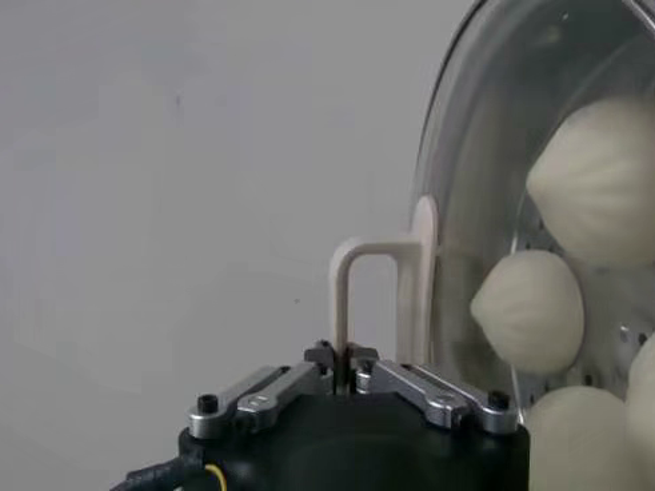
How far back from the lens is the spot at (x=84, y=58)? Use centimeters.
Roughly 48 cm from the viewpoint.
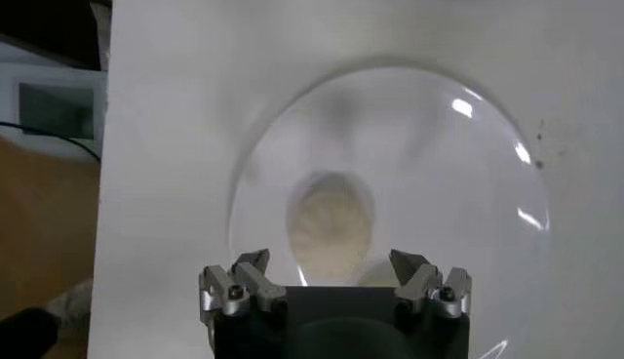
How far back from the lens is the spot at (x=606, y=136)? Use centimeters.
Roughly 34 cm from the viewpoint.
